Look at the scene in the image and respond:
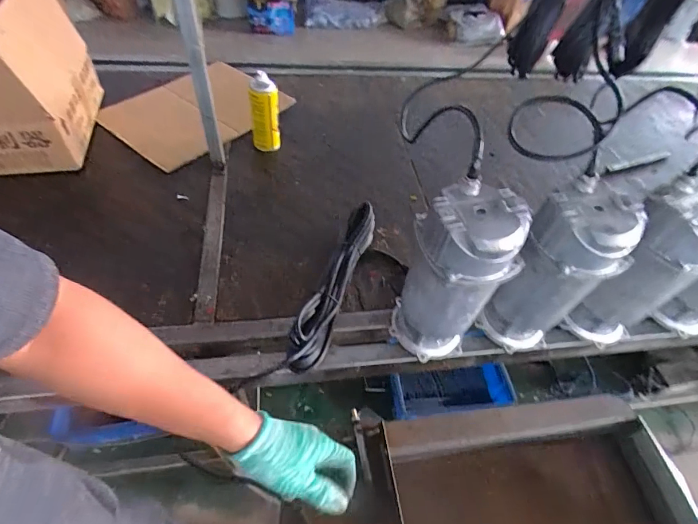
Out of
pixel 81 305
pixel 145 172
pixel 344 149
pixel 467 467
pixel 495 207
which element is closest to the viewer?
pixel 81 305

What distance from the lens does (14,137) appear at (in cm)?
83.5

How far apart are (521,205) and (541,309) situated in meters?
0.22

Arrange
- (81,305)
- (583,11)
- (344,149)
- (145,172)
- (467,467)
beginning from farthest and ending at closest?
(344,149), (145,172), (467,467), (583,11), (81,305)

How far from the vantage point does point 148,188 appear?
37.59 inches

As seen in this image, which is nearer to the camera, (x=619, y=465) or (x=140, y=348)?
(x=140, y=348)

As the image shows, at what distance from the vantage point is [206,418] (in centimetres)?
40.9

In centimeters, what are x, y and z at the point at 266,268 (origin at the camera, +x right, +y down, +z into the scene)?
(-16.4, 1.3, 79.6)

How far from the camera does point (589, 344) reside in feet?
2.43

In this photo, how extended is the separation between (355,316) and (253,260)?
24.5 centimetres

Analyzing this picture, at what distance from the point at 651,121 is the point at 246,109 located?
4.081 ft

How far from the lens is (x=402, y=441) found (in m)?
0.60

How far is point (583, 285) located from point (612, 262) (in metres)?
0.05

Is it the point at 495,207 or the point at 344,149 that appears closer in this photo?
the point at 495,207

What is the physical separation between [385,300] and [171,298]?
1.298 feet

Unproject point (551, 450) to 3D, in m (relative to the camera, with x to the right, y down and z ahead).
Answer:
(0.358, 0.335, 0.707)

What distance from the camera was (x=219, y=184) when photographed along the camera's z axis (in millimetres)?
948

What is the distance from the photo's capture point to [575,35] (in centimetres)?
66.5

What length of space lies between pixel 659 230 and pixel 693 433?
1.40m

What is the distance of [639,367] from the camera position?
1629 mm

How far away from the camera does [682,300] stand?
709 mm

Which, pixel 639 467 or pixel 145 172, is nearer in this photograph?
pixel 639 467

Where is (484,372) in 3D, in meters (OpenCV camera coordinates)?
(0.469, 0.384, 1.380)
